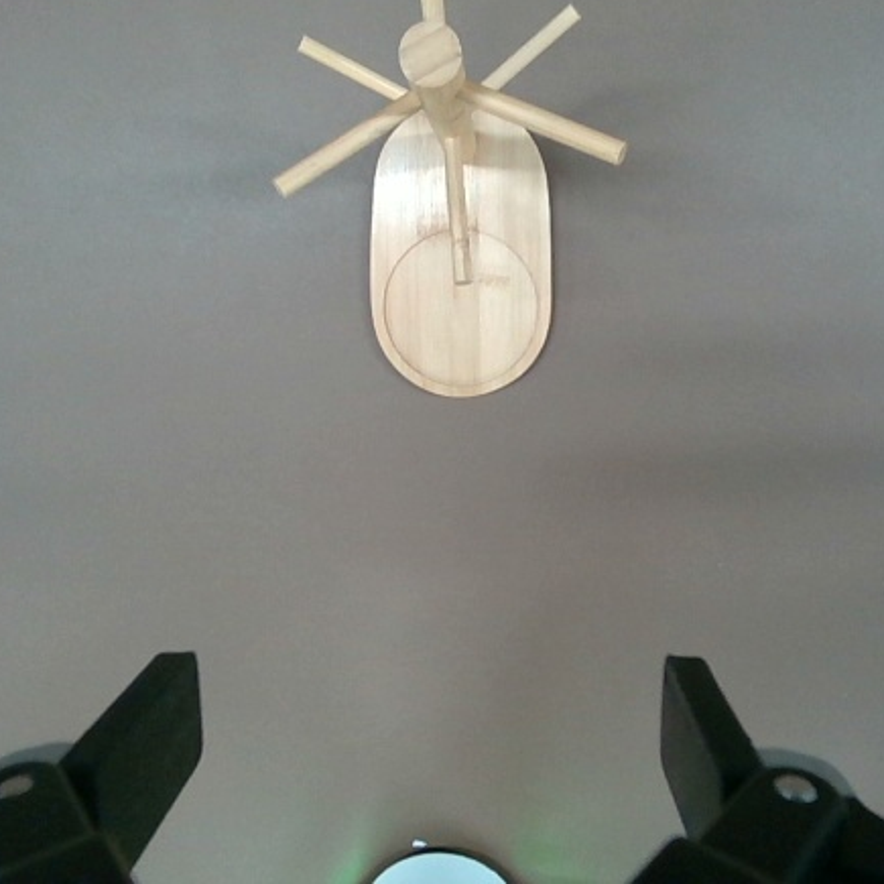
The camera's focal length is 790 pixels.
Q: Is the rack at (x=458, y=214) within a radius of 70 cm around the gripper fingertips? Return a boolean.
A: True
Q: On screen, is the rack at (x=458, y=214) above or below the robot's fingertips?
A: Above
